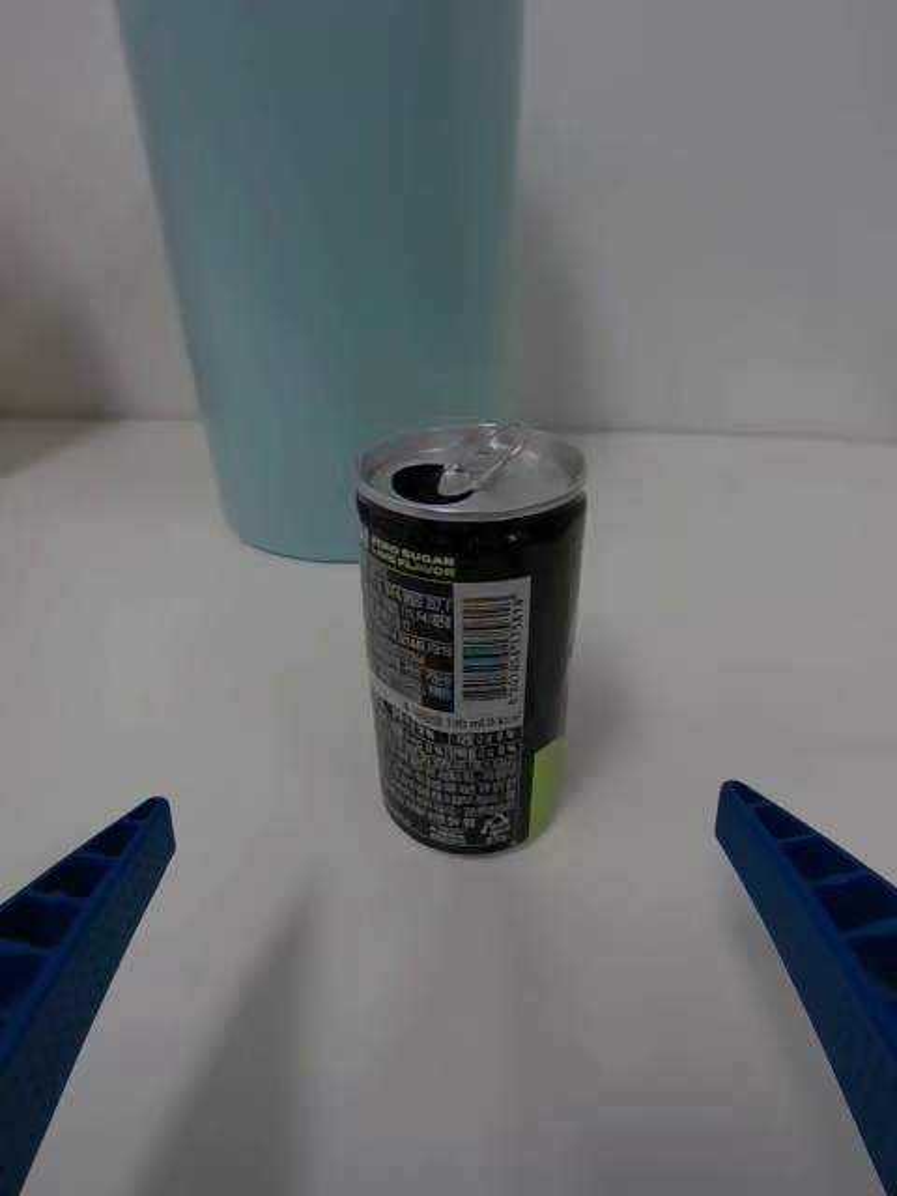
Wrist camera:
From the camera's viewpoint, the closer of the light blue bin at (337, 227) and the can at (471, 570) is the can.
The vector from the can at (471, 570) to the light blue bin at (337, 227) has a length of 174 millimetres.
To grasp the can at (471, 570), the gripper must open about 48 millimetres.
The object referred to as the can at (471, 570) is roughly 111 millimetres long.
